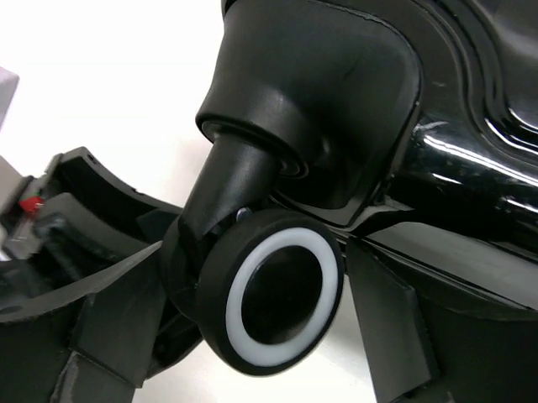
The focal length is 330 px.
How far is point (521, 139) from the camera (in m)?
0.097
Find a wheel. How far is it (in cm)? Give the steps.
Position in the image: (270, 290)
Endpoints: (226, 362), (312, 219)
Size in pixels = √((312 − 226)² + (362 − 219)²) = 167 px
Real size ≈ 5.5 cm
Distance = focal length × real size ÷ size in pixels = 330 × 5.5 ÷ 167 = 10.9 cm
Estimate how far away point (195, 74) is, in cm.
37.0
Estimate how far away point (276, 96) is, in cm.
10.8
